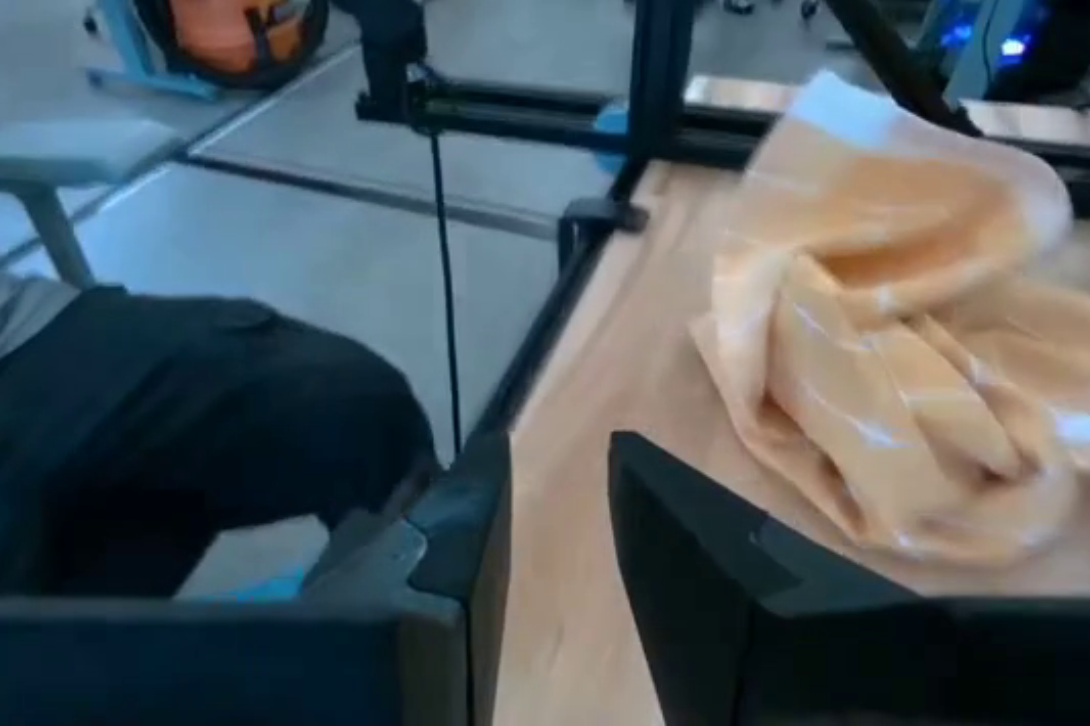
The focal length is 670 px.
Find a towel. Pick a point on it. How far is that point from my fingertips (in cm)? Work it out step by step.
Where the fingertips would meet: pixel (560, 472), depth: about 10.9 cm
Towel: pixel (937, 381), depth: about 24.4 cm
Ahead = object depth - fingertip depth = 24.4 - 10.9 = 13.5 cm
Right of the fingertips: about 15.3 cm
Down from the fingertips: about -1.0 cm
Straight-line distance = sqrt(ahead^2 + right^2 + down^2) = sqrt(13.5^2 + 15.3^2 + (-1.0)^2) = 20.4 cm
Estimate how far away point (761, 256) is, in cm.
28.8
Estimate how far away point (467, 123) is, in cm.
58.3
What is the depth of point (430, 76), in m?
0.60
